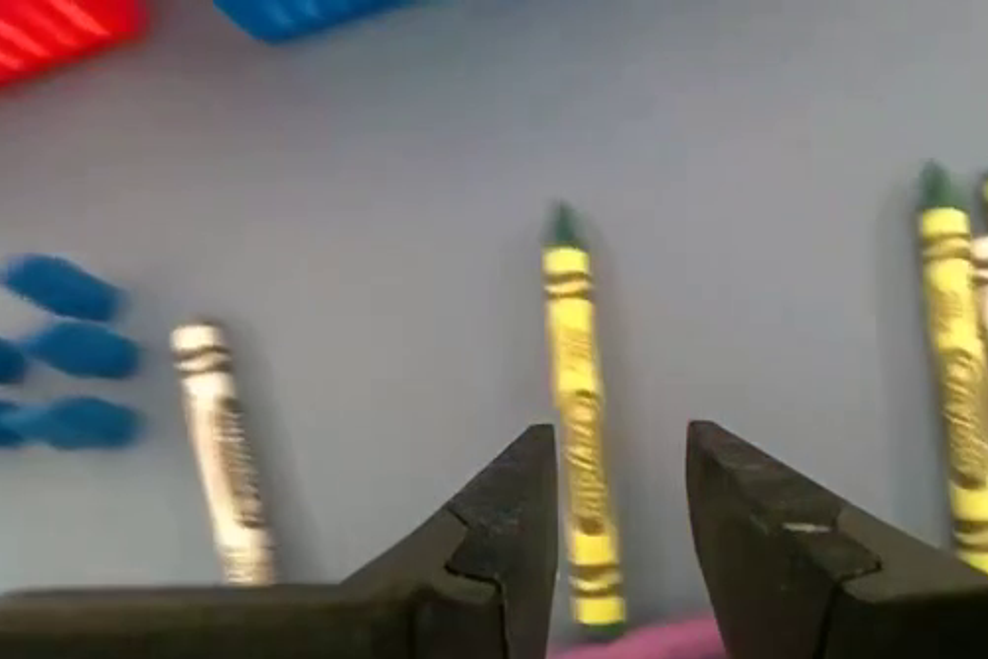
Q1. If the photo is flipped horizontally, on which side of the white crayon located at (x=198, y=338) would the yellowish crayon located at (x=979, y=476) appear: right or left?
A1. Left.

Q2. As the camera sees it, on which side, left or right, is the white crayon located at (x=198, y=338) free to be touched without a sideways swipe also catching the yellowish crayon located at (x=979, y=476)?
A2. Left.

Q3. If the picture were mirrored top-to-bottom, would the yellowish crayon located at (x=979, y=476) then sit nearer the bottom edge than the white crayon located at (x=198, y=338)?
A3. No.

